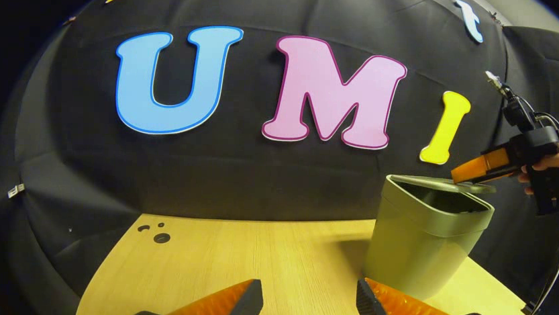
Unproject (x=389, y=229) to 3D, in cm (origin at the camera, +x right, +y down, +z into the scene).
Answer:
(21.6, 15.8, 36.2)

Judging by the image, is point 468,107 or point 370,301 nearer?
point 370,301

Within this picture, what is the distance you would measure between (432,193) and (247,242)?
0.52m

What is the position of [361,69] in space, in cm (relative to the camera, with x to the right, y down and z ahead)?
(19.6, -26.1, 47.8)

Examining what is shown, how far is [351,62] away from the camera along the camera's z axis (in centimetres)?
47.1

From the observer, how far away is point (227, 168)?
542mm

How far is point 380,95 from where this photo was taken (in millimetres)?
504

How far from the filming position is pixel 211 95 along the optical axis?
45.6 cm

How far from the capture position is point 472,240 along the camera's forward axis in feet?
0.85

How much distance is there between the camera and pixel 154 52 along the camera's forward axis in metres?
0.39

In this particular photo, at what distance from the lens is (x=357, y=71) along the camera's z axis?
47.9cm

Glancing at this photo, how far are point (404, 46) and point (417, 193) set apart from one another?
47.2cm

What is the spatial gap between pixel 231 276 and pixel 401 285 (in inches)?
14.56

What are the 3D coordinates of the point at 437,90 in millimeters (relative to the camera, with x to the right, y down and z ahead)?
(471, -261, 508)

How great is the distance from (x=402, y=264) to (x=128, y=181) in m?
0.72

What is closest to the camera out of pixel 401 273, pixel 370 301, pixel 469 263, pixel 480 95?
pixel 370 301

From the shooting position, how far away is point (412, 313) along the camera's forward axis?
64 mm

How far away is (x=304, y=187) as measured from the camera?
59.0 centimetres

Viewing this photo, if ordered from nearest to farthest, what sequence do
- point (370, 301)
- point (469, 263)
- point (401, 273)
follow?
1. point (370, 301)
2. point (401, 273)
3. point (469, 263)

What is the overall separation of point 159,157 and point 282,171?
33.4cm

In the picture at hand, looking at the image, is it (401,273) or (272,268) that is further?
(272,268)

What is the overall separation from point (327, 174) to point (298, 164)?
91mm

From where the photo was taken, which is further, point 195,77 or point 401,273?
point 195,77
